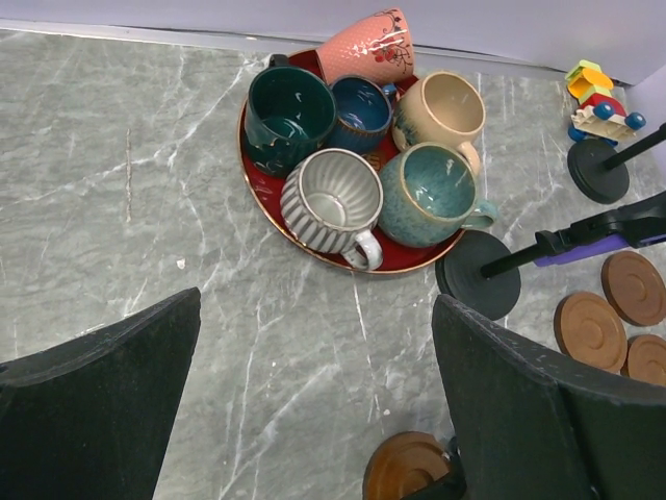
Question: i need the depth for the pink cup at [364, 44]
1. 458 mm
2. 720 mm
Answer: 1. 458 mm

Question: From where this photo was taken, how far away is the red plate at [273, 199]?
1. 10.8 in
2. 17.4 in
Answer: 2. 17.4 in

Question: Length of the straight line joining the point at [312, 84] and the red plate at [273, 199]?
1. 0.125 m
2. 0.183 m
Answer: 1. 0.125 m

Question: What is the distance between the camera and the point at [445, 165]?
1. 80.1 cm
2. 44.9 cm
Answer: 2. 44.9 cm

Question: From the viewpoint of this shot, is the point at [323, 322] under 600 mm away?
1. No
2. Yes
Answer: 2. Yes

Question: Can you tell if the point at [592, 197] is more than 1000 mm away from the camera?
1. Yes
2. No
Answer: 2. No

